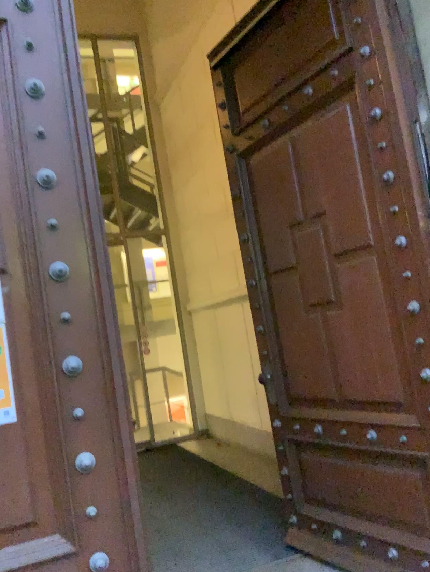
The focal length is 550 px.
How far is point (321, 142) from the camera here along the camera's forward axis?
290cm

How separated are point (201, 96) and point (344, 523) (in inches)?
115

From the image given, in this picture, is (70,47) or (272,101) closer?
(70,47)

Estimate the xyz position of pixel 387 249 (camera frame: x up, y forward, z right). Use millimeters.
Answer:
(172, 2590, 818)

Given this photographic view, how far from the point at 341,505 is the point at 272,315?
1145mm

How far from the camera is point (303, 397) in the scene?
10.7 feet

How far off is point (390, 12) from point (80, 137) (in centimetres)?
155

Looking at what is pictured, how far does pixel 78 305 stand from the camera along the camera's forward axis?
5.76 ft

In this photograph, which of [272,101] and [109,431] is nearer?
[109,431]

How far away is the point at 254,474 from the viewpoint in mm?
4798

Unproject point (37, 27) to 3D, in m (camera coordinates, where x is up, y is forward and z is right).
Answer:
(0.87, 1.81, -0.60)

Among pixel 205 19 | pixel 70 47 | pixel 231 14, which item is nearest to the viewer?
pixel 70 47

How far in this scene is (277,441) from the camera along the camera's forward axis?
347cm

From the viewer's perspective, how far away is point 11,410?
1652mm

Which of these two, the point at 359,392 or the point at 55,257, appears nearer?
the point at 55,257

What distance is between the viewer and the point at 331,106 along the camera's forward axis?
9.20 feet

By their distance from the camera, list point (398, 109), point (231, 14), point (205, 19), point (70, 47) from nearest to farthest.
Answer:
point (70, 47) < point (398, 109) < point (231, 14) < point (205, 19)

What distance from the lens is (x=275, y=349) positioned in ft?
11.1

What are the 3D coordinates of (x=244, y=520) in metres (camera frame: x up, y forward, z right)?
(-1.69, 3.94, 0.21)

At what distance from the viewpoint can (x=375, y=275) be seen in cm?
268

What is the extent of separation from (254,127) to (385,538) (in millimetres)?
2415

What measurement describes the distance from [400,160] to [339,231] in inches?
20.3

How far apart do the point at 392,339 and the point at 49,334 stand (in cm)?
164
